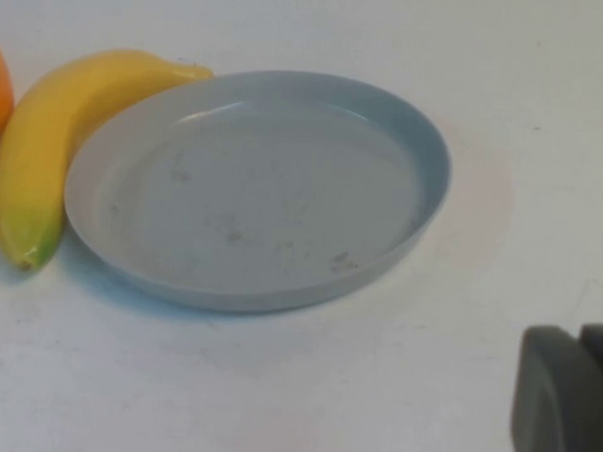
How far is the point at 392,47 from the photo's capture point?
0.495 meters

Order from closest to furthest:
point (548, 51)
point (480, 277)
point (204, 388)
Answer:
point (204, 388) → point (480, 277) → point (548, 51)

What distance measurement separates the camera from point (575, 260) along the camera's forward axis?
1.087ft

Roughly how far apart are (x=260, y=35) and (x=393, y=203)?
8.15 inches

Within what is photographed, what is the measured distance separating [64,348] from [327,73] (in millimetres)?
252

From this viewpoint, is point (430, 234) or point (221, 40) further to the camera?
point (221, 40)

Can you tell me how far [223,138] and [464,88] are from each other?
15.0cm

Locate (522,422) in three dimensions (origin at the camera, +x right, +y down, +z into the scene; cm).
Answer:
(3.5, 3.1, 11.9)

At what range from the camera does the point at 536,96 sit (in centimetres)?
44.3

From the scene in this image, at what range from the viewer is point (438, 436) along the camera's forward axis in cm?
26.1

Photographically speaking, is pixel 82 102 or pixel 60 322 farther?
pixel 82 102

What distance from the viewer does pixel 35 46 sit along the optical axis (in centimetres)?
50.4

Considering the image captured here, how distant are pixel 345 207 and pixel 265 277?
0.197ft

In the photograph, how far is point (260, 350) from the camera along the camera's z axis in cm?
29.3

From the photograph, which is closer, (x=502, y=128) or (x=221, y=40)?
(x=502, y=128)

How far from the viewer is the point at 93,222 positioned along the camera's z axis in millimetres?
347

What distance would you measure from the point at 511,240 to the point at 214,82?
0.625 ft

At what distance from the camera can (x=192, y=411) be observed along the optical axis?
0.888 ft

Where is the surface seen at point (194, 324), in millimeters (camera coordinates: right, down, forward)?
(-44, 41, 304)

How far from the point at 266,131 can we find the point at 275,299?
13.9 cm

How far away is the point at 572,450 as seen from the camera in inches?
3.17

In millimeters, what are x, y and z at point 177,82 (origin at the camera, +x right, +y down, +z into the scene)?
(-73, -84, 437)

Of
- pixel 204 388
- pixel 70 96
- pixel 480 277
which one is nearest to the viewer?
pixel 204 388
